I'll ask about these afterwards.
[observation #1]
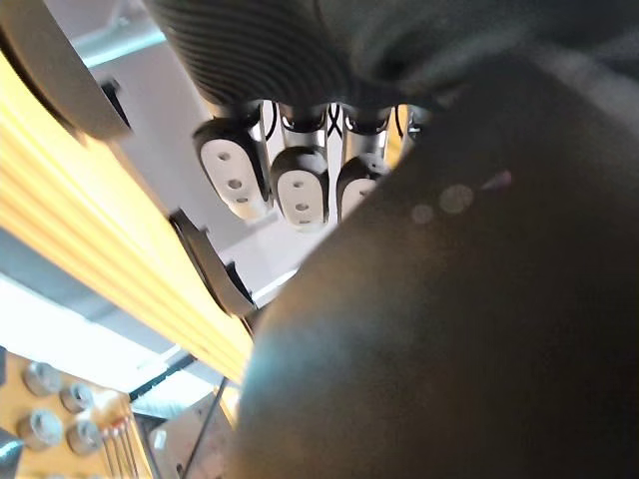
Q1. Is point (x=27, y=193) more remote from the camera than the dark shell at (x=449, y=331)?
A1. Yes.

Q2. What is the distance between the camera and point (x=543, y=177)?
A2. Around 0.048m.

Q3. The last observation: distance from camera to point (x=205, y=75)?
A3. Looks like 0.062m.

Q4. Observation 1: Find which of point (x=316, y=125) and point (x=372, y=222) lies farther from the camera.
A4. Point (x=316, y=125) sits farther back.

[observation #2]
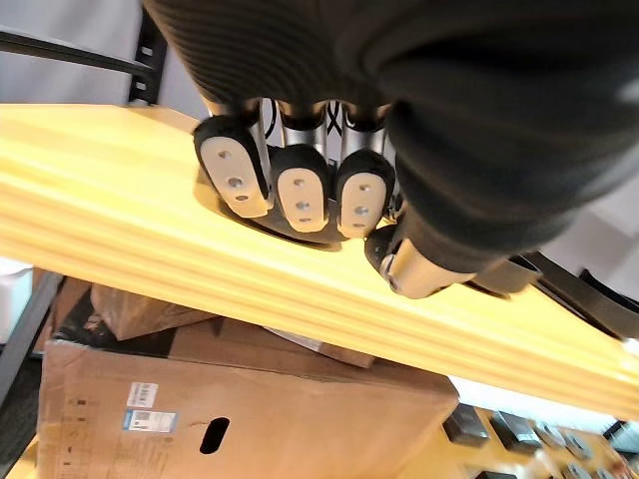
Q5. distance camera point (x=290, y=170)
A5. Depth: 0.097m.

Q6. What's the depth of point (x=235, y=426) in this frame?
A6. About 0.407m.

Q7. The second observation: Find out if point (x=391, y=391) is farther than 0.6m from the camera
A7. No.

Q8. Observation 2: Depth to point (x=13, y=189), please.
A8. Close to 0.148m.

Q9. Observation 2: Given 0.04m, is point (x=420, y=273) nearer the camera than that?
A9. No.

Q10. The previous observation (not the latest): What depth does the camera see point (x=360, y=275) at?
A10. Roughly 0.060m from the viewpoint.

